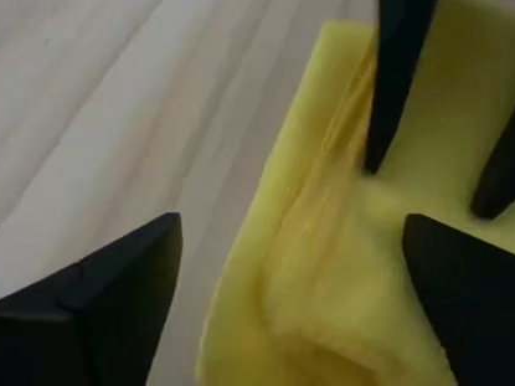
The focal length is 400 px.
how far left-right is the yellow cloth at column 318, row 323 relative to the hand
Reply in plain English. -> Approximately 0.3 centimetres right.
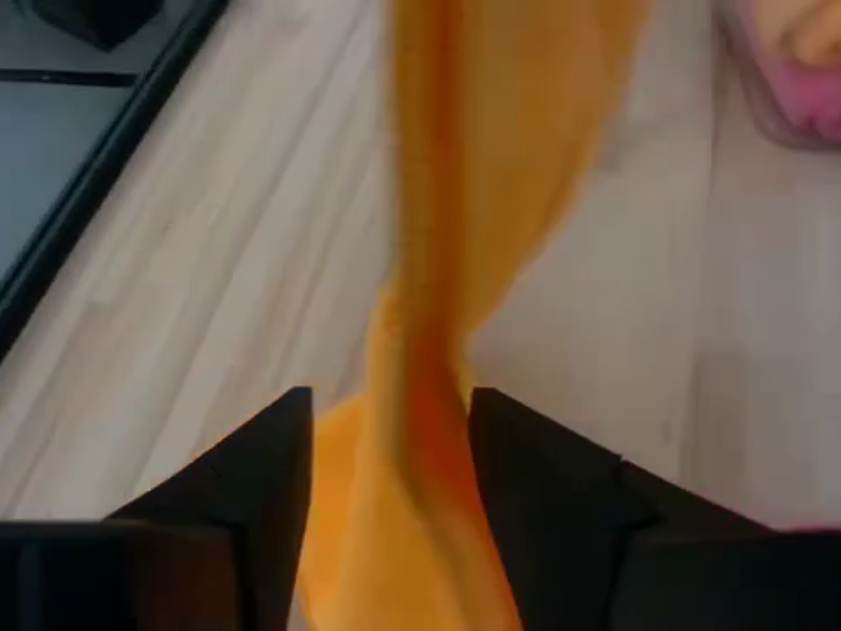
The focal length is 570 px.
how far left-right is the yellow cloth at column 820, row 32 relative to the hand
Reply in plain English. -> Approximately 22.3 centimetres right.
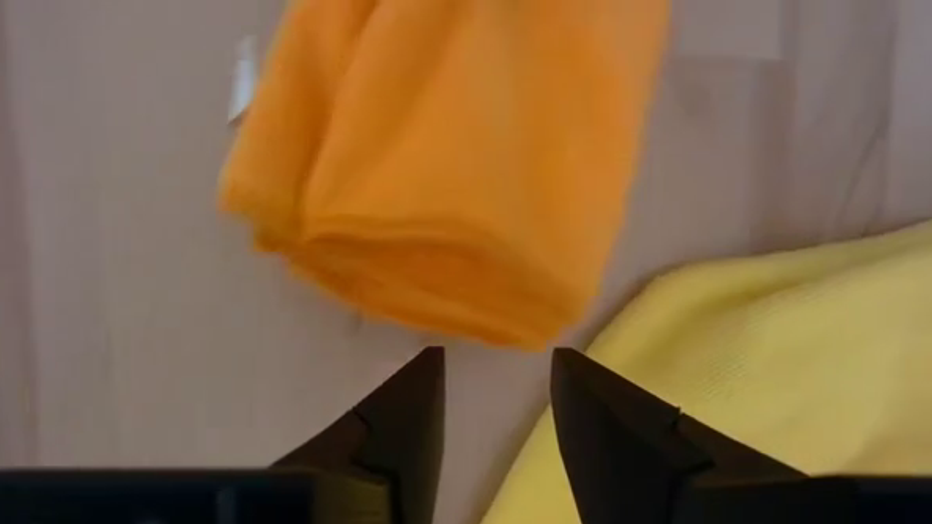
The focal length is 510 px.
how far left-right is the yellow towel at column 798, row 343 relative to the hand
Reply in plain English. -> Approximately 9.7 centimetres right.
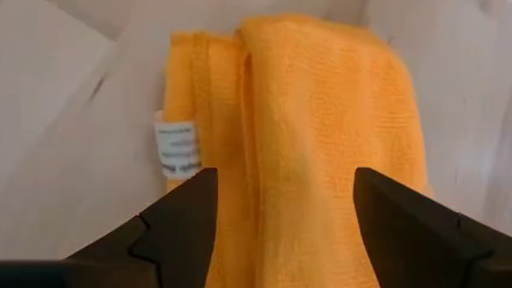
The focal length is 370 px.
how far left-right is the white label relative to the hand
Reply in plain English. -> Approximately 3.9 centimetres left.
